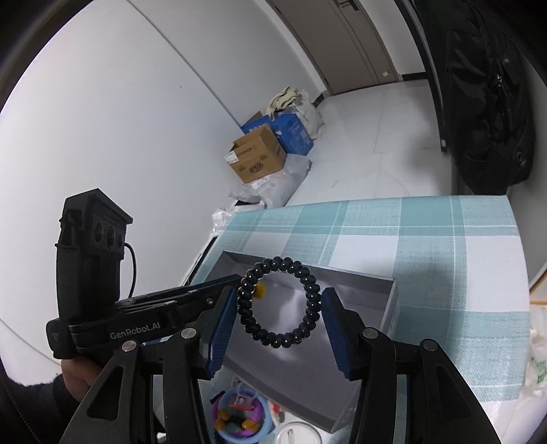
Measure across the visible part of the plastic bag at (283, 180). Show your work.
Real size ≈ 41.1 cm
Edges: (251, 202), (311, 163)
Size in the image = √((311 − 251)² + (202 − 163)²) = 72 px
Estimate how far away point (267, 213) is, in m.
0.347
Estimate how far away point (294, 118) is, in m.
1.192
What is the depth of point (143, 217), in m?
0.848
